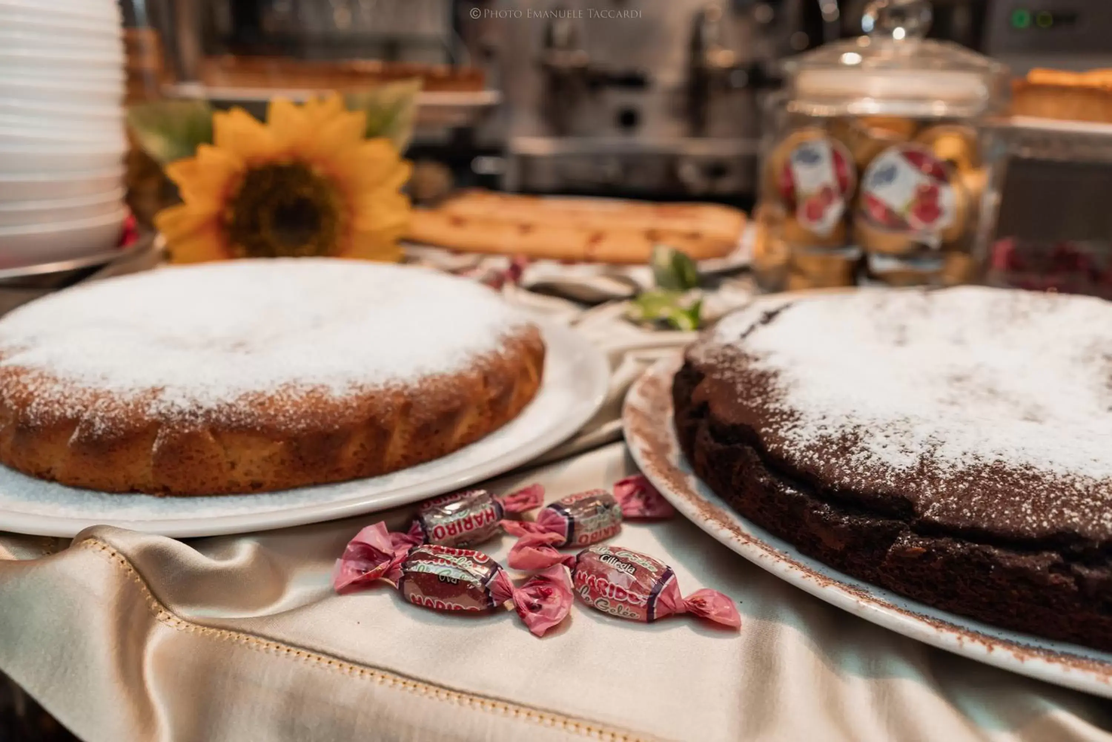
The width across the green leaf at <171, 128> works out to 4.4 centimeters.
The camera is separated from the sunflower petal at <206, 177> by 56.3 centimeters.
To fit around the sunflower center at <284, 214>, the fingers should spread 6.1 centimeters.
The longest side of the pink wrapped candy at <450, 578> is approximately 7.6 centimeters.
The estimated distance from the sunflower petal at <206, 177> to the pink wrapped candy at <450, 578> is 30.3 centimeters.
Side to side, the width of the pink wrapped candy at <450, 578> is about 2.0 centimeters.
